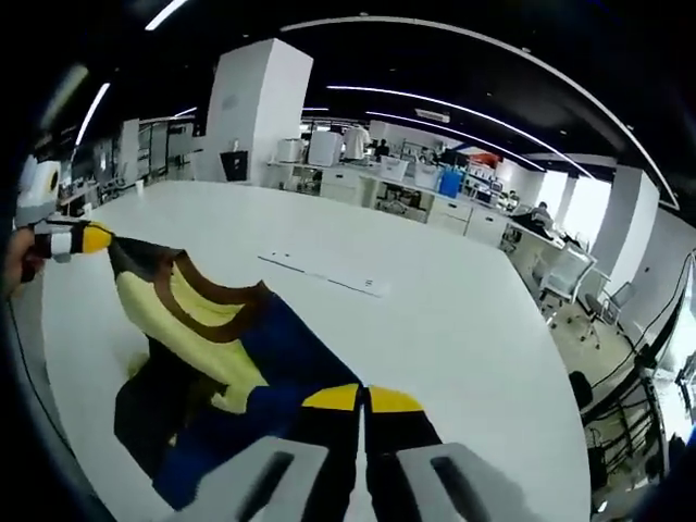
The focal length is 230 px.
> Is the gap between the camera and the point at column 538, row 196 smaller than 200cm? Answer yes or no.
No.
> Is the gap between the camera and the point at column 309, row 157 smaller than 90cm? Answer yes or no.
No.
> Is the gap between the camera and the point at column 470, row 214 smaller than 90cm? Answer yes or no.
No.
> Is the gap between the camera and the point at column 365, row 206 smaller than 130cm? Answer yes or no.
No.
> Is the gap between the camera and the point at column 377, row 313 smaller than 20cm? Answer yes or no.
No.
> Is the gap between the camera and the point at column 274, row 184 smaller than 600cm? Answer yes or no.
Yes.
